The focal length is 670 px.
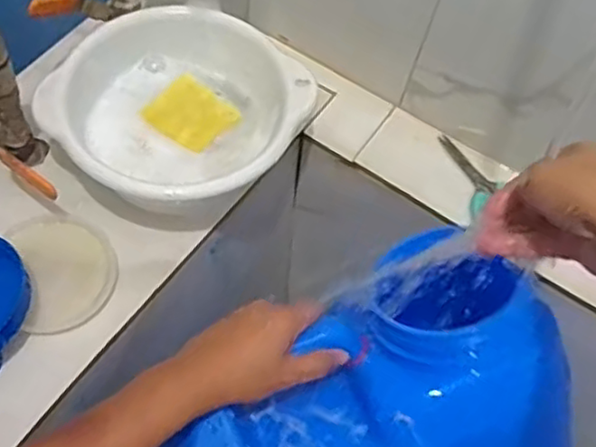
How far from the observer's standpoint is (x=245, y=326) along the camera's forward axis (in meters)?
0.470

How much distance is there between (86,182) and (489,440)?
415 mm

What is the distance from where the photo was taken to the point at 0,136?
1.842 ft

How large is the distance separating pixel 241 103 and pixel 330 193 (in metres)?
0.158

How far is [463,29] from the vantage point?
595 millimetres

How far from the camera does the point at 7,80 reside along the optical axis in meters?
0.534

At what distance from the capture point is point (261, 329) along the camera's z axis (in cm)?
46.6

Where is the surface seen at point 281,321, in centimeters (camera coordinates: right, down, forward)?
(-1.2, 7.0, 47.3)

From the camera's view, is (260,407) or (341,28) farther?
(341,28)

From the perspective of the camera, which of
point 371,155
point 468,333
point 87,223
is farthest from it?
point 371,155

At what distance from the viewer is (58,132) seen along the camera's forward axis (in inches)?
20.53

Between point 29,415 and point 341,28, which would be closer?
point 29,415

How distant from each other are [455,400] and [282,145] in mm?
242

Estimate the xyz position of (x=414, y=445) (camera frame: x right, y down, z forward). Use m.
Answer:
(0.085, 0.163, 0.490)

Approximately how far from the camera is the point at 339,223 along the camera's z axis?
758 millimetres

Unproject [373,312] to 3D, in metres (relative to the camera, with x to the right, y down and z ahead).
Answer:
(0.055, 0.067, 0.503)

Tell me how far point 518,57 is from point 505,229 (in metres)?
0.185

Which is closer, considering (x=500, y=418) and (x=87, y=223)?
(x=500, y=418)

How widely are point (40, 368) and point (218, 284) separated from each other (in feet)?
0.668

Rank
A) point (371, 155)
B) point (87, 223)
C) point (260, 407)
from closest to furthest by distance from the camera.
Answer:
point (260, 407) → point (87, 223) → point (371, 155)

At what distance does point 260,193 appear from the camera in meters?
0.650

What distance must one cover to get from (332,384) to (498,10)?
32.3cm

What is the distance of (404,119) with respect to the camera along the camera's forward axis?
2.284 ft
